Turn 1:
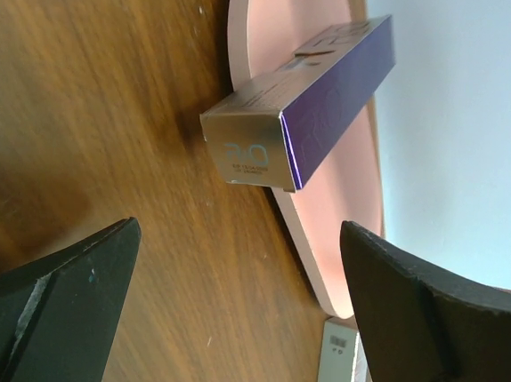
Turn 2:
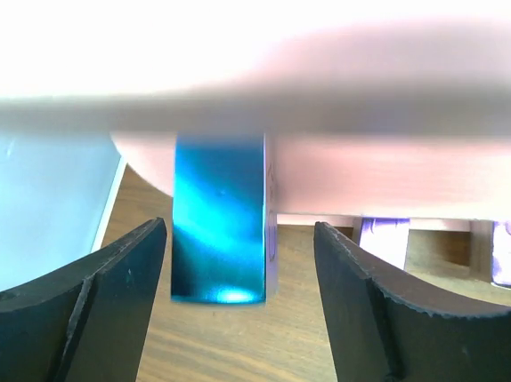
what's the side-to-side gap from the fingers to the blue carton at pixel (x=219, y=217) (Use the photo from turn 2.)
The lateral move that lines the hand up with the blue carton at pixel (x=219, y=217) is 0.007 m to the left.
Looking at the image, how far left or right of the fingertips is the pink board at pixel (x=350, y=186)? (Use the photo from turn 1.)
The sideways correction needed to align the end effector with the pink board at pixel (x=350, y=186) is 0.102 m to the right.
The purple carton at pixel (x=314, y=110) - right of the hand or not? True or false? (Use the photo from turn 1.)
true
